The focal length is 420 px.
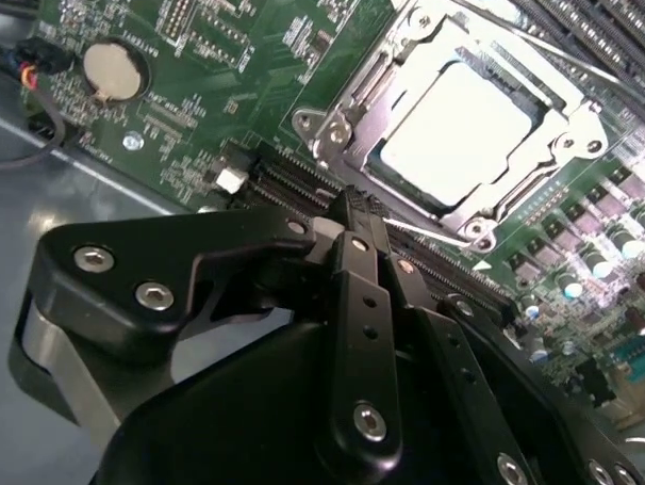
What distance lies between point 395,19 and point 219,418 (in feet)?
0.414

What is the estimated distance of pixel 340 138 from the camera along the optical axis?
0.513ft

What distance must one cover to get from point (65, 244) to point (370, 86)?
0.355 feet

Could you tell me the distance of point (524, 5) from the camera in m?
0.130

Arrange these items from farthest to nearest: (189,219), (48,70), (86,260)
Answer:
(48,70) → (189,219) → (86,260)

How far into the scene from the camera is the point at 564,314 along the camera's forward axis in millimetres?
205

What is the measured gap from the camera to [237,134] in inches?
6.45

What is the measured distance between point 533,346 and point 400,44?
0.162 metres

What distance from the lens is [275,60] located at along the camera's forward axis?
147mm

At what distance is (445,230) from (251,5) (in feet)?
0.371

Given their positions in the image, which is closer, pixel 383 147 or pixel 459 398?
pixel 459 398

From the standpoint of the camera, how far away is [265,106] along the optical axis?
15.7 cm

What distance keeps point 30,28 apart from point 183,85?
6.6cm

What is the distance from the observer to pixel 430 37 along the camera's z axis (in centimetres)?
13.4

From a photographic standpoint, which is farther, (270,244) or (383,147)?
(383,147)

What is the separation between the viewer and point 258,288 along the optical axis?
10.7cm

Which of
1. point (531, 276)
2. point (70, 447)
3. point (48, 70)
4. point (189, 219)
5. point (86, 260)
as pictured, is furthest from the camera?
point (70, 447)

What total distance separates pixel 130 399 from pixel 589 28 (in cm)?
16.3

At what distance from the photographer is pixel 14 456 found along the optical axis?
26.5 centimetres

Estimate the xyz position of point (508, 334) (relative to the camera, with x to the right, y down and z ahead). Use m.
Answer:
(0.086, 0.043, 0.195)

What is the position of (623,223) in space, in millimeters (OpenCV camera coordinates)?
(126, -8, 174)

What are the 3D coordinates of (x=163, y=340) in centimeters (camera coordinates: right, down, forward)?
(-2.6, 1.6, 7.0)

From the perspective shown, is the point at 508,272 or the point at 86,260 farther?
the point at 508,272
